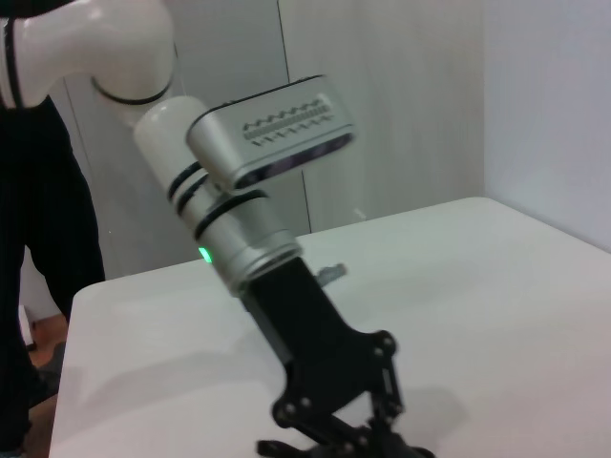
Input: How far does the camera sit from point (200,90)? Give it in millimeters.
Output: 2009 mm
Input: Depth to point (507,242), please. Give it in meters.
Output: 0.707 m
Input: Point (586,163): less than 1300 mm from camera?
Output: yep
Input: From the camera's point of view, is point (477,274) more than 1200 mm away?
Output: nope
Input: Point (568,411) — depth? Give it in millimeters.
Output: 431 mm
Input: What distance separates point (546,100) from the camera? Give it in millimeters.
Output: 703 mm
